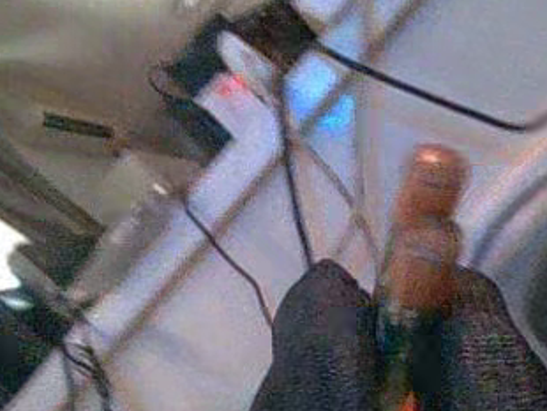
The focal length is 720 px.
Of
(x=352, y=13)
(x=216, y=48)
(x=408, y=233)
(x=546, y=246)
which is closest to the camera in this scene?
(x=408, y=233)

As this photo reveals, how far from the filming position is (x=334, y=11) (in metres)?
0.580

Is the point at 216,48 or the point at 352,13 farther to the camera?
the point at 216,48

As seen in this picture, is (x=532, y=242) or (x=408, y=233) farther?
(x=532, y=242)

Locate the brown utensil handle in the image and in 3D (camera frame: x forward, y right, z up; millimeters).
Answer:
(422,224), at (79, 17, -2)

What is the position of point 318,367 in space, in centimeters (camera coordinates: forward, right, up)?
(7.4, 0.5, -1.7)

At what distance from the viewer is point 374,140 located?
603mm

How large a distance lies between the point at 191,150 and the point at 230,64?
0.112 meters

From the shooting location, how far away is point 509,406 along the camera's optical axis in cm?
6.6

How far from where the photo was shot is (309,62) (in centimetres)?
59.7

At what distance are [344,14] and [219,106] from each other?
0.159 meters

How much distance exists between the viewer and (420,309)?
8.2 cm

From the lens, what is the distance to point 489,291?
84 mm

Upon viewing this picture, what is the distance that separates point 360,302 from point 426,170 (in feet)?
0.073

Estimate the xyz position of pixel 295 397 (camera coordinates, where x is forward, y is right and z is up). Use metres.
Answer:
(0.071, 0.002, -0.019)

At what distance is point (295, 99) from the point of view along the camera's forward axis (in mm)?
603

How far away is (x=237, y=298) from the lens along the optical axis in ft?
2.065

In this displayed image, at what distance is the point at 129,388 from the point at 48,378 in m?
0.072
